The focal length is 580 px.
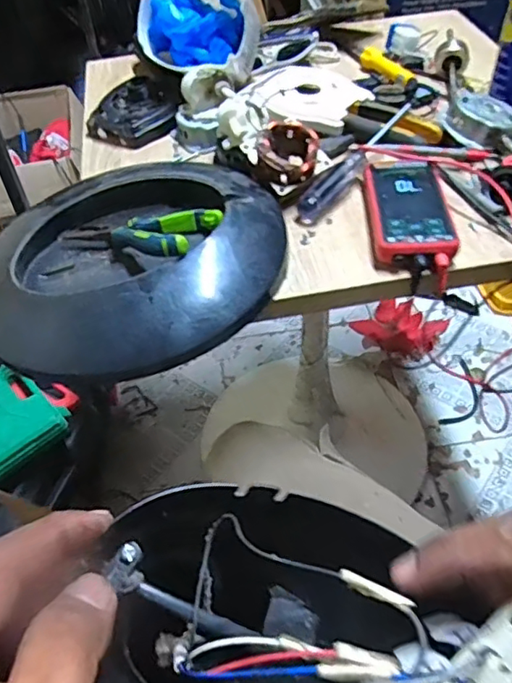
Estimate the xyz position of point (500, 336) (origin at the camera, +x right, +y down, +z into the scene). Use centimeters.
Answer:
(60.3, -1.3, 144.1)

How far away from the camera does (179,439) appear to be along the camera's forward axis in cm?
129.9

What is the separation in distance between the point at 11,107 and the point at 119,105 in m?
1.164

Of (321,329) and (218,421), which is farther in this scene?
(218,421)

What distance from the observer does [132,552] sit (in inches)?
9.30

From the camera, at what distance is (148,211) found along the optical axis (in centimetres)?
59.9

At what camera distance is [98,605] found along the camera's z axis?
0.199 m

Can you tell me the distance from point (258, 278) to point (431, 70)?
478mm

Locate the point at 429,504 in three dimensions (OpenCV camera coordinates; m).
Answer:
(0.352, 0.331, 1.177)

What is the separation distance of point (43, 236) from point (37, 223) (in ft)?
0.056

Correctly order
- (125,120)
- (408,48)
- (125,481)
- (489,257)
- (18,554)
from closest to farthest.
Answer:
(18,554) → (489,257) → (125,120) → (408,48) → (125,481)

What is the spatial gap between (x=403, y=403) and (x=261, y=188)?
86.1 cm

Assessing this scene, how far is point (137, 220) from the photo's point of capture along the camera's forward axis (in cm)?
57.3

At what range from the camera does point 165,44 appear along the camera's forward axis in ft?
2.411

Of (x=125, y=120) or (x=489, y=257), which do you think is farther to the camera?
(x=125, y=120)

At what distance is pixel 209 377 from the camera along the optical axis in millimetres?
1427

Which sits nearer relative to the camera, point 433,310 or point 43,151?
point 433,310

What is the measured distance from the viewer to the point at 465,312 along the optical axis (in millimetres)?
1504

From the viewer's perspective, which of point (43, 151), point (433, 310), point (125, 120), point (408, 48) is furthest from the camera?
point (43, 151)

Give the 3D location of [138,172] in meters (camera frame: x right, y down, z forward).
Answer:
(-0.122, -0.175, 0.604)

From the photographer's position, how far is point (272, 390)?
1.308 metres

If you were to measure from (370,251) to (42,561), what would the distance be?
0.436 metres

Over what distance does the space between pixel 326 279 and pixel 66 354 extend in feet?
0.805
